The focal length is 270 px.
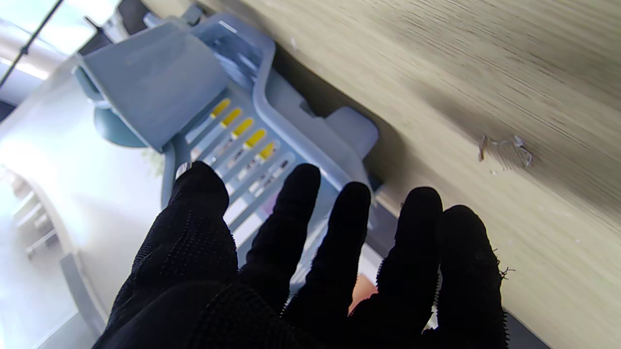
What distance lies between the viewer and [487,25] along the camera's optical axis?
3.62 inches

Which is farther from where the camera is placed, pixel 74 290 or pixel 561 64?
pixel 74 290

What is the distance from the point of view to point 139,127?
0.23 metres

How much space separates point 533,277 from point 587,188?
19.2 centimetres

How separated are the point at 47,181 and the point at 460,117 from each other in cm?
122.7

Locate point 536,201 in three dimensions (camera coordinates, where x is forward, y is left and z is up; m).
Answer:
(0.152, -0.136, -0.013)

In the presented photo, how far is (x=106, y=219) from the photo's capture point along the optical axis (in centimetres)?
82.8

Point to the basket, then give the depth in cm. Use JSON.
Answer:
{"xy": [271, 111], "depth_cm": 24.4}

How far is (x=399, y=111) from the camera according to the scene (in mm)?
191

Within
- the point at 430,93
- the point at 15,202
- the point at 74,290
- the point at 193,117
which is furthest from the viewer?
the point at 15,202

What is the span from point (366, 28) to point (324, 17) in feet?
0.12

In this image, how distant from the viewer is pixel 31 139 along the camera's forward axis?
938 millimetres

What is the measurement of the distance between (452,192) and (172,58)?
0.29 metres

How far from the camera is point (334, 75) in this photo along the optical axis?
0.23m

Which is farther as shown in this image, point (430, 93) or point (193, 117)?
point (193, 117)

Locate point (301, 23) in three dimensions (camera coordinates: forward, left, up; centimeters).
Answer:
(19.5, 0.0, 11.5)

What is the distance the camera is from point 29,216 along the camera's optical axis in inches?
34.69

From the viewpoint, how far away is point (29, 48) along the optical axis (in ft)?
4.32
